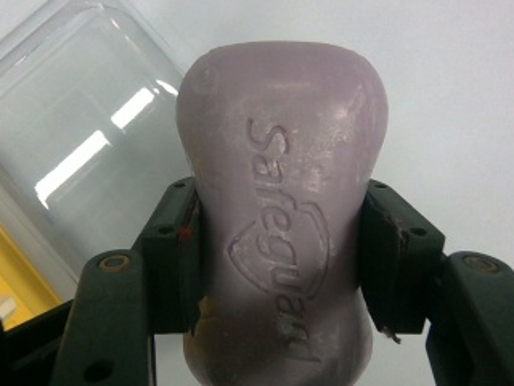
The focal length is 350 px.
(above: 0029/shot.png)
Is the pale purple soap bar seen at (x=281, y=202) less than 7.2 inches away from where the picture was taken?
yes
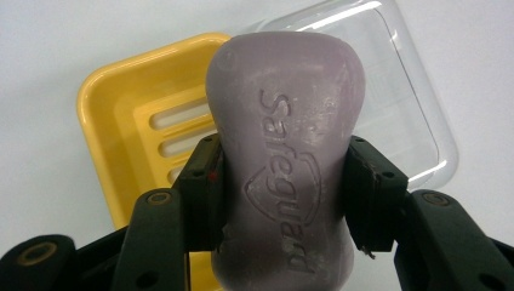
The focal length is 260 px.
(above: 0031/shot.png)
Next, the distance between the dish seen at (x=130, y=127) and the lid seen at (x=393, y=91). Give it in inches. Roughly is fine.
7 inches
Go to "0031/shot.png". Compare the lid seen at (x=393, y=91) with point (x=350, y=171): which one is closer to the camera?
point (x=350, y=171)
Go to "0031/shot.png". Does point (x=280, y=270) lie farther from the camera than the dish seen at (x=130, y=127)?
no
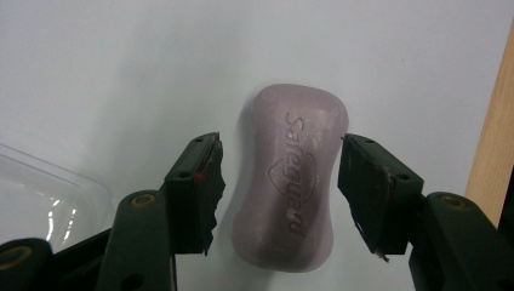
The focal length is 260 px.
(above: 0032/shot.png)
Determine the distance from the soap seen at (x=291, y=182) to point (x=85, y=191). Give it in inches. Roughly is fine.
5 inches
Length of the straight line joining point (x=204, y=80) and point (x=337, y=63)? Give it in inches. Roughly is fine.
3 inches
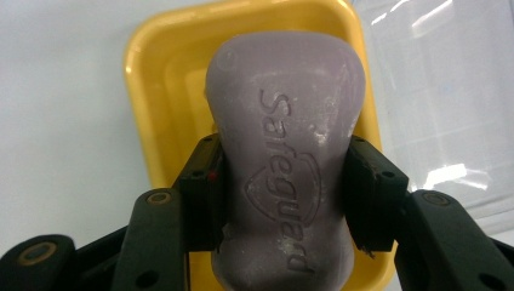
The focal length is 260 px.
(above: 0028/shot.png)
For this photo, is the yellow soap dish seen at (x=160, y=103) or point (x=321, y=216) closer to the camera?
point (x=321, y=216)
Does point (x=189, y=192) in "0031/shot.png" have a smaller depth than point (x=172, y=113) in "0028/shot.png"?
yes
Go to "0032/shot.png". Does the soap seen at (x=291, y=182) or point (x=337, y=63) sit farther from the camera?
point (x=337, y=63)
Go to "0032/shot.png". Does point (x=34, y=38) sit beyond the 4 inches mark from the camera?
yes
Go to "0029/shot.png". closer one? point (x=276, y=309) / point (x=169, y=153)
point (x=276, y=309)
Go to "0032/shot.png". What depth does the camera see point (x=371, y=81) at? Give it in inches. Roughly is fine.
6 inches
